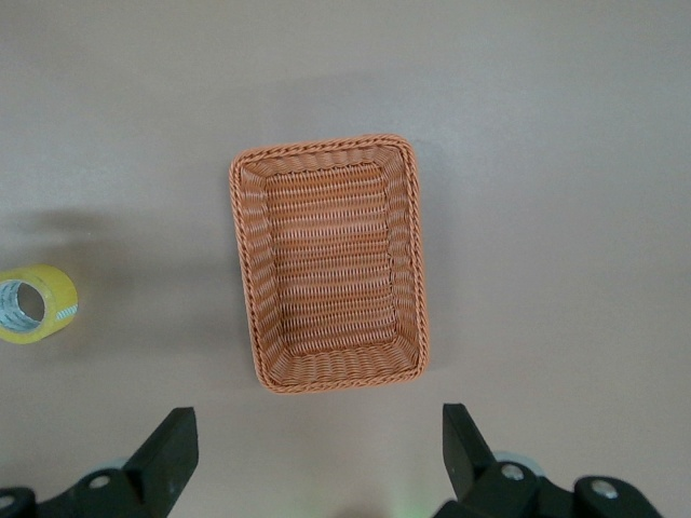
- the tape seen at (38, 304) distance from lens (cm): 64
- the empty basket seen at (324, 146) z-depth (cm): 54
- range to the point at (639, 383) (cm): 65
- the point at (235, 465) distance from lens (cm): 67
- distance from camera to the point at (582, 140) (cm): 59
- distance from camera to the point at (473, 261) (cm): 62
- distance camera to the point at (380, 237) (cm): 61
- the point at (122, 332) camera range (cm): 64
